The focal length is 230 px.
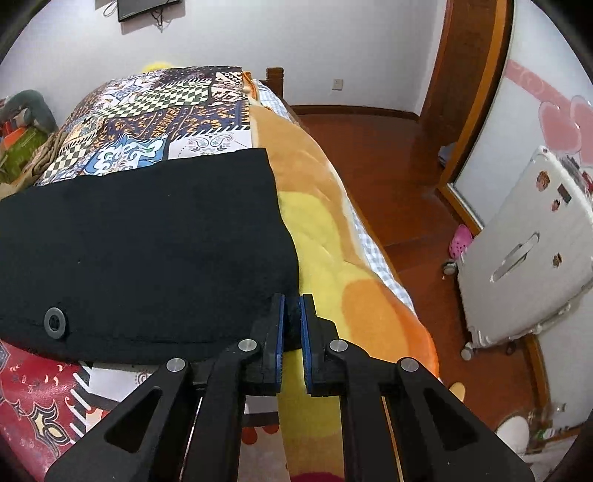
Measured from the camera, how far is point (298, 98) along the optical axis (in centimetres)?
143.0

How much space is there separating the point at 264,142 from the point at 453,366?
2.795 feet

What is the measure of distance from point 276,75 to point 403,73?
1382 mm

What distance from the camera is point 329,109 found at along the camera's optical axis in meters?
1.512

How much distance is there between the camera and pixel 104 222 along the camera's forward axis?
12.9 cm

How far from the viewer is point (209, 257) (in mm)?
126

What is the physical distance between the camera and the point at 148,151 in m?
0.223

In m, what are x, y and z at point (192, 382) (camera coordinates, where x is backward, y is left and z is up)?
(-0.060, 0.032, -0.044)

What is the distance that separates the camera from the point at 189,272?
0.118 metres

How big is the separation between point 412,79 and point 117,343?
2.280 metres

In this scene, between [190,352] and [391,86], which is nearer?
[190,352]

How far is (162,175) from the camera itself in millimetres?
169

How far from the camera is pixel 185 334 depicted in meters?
0.099

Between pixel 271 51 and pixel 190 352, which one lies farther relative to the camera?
pixel 271 51

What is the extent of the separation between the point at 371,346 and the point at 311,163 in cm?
19.7

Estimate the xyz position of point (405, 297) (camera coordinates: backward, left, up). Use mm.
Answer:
(-257, -146, -65)

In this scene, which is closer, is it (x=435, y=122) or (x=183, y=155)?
(x=183, y=155)

